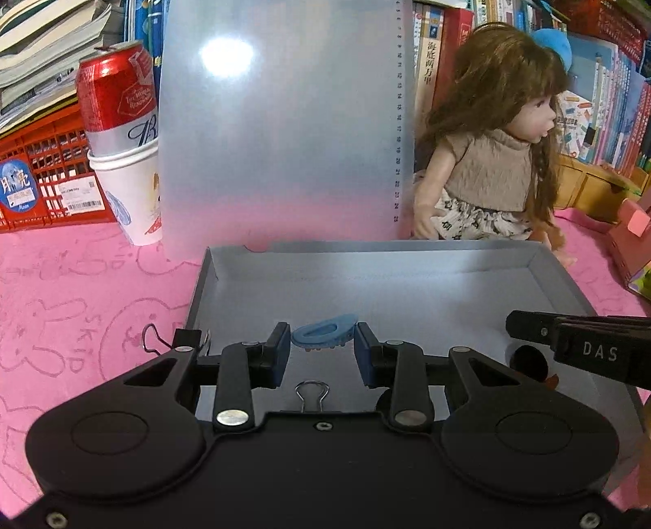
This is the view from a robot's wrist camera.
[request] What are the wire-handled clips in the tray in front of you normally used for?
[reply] Holding sheets of paper together
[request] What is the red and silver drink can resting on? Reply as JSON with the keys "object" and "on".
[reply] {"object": "red and silver can", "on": "white paper cup"}
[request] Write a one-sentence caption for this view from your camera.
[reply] A black gripper reaches over a grey tray on a pink cloth, with a doll and rows of books behind it.
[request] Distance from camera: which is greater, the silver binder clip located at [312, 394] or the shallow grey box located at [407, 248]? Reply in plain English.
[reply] Comparing the shallow grey box located at [407, 248] and the silver binder clip located at [312, 394], the more distant object is the shallow grey box.
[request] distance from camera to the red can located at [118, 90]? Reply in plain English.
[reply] The distance between the lens and the red can located at [118, 90] is 15.8 centimeters.
